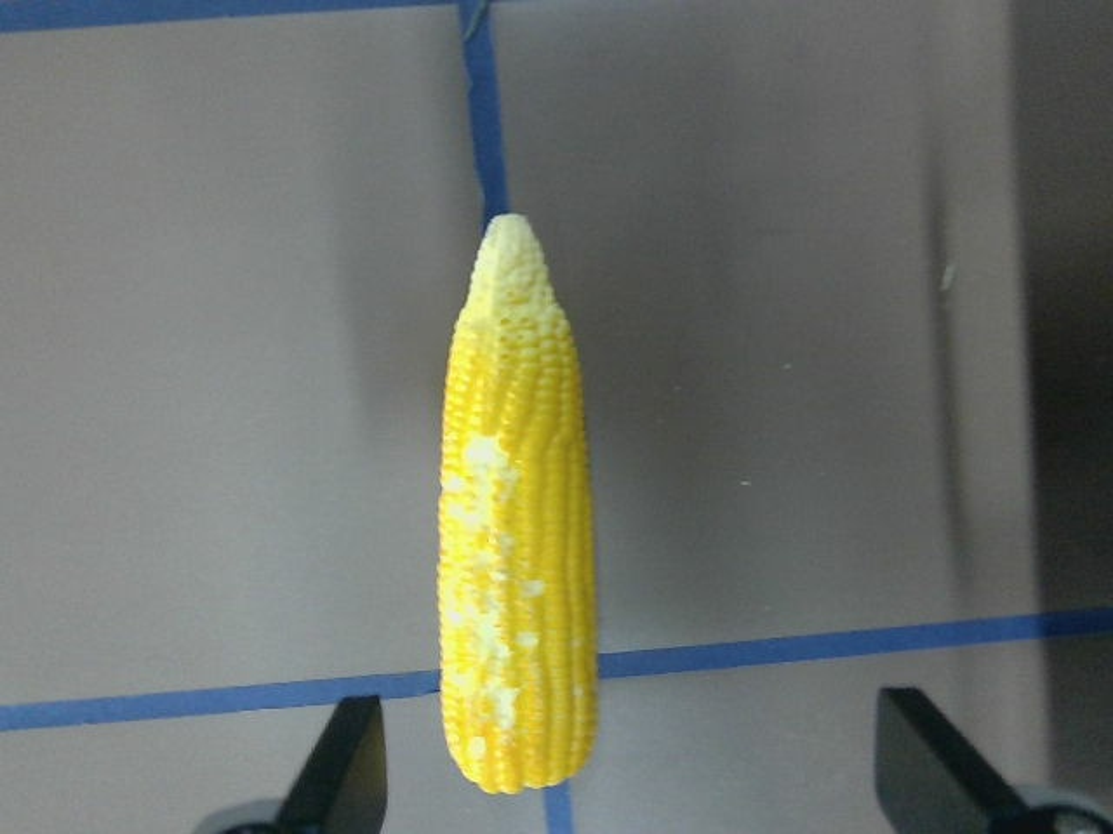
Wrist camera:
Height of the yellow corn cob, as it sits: 50 mm
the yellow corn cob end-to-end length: 181 mm
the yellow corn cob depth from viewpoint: 245 mm
